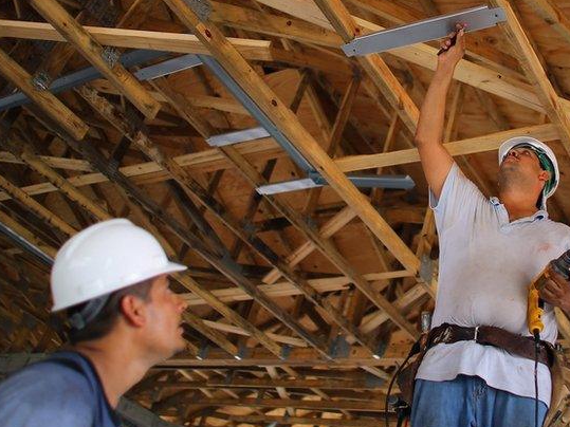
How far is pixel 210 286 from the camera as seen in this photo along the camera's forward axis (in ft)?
24.2

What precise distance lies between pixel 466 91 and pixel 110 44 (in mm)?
2348

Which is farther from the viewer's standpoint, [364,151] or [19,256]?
[19,256]

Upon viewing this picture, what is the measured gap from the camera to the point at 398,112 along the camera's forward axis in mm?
3713

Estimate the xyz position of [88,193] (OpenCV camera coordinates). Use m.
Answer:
(-1.61, -0.17, 6.19)

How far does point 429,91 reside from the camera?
8.24 ft

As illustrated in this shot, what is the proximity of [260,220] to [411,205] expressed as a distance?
60.5 inches

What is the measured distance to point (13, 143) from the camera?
536cm

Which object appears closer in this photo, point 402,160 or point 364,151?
point 402,160

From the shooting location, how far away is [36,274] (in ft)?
29.3

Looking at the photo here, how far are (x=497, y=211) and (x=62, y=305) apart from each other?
4.33 feet

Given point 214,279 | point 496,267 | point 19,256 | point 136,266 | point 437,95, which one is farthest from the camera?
point 19,256

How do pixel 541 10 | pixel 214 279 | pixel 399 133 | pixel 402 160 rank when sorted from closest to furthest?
pixel 541 10 → pixel 402 160 → pixel 399 133 → pixel 214 279

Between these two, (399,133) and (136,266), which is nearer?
(136,266)

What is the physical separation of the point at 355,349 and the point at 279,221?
4.80 feet

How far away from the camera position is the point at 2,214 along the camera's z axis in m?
6.66

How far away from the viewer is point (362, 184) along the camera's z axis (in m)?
4.66

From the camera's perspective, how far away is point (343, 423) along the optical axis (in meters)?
10.00

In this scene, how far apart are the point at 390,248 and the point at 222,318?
3920 mm

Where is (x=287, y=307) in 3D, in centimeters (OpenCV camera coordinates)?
(3, 103, 803)

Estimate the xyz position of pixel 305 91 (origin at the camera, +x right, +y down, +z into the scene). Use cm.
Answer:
(15, -92, 545)

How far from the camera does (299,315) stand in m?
6.92

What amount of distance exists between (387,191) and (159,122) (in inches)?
90.3
